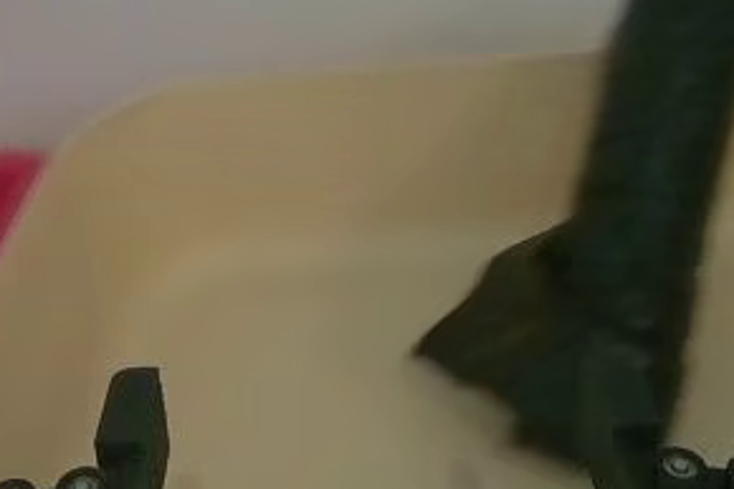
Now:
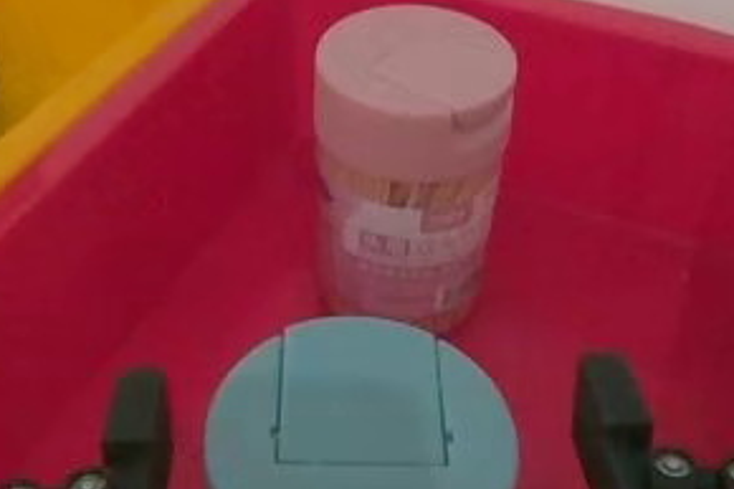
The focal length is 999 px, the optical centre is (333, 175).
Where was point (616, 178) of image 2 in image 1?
out of view
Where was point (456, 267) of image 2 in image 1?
out of view
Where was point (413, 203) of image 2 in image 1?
out of view
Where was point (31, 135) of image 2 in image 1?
out of view
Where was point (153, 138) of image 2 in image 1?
out of view
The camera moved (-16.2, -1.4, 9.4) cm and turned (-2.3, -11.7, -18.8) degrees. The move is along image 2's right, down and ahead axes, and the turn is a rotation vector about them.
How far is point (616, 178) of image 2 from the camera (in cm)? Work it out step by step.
In image 1: out of view, so can't triangulate
Depth ≈ 30.9 cm
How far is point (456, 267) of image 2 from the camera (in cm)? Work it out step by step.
In image 1: out of view, so can't triangulate
Depth ≈ 26.4 cm
